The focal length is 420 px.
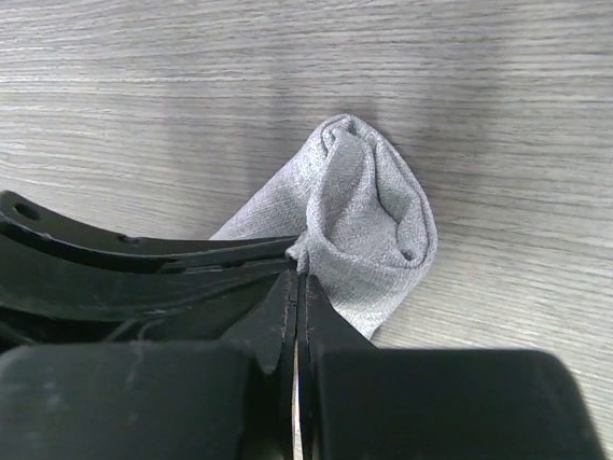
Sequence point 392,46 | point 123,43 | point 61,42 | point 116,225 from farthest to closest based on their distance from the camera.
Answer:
point 116,225
point 61,42
point 123,43
point 392,46

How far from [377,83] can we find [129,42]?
0.430 feet

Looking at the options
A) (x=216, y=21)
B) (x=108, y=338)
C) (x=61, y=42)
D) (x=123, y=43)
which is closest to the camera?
(x=108, y=338)

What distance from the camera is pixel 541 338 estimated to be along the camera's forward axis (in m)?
0.161

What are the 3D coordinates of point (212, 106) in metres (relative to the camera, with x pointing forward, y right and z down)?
(0.197, -0.044, -0.058)

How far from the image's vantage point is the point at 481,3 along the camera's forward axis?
0.432 ft

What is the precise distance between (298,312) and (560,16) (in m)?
0.115

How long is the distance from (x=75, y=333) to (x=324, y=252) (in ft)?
0.248

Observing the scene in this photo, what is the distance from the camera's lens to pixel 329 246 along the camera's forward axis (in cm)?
13.7

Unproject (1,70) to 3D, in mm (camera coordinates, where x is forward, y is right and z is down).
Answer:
(269, -196, -102)

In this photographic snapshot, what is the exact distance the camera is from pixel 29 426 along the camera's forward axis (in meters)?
0.031

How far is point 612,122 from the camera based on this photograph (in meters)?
0.126

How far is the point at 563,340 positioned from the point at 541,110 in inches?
3.38

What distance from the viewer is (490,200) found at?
0.152m

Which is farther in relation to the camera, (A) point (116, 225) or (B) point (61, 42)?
(A) point (116, 225)

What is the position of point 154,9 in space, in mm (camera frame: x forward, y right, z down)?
(194, -70, -102)

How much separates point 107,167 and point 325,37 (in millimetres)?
161

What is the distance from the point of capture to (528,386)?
3.3 cm

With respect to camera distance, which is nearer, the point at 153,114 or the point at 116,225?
the point at 153,114

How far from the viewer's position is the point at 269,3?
6.52 inches

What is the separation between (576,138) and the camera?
0.433 ft

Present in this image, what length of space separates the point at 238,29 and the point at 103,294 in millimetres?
121

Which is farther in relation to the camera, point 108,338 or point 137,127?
point 137,127
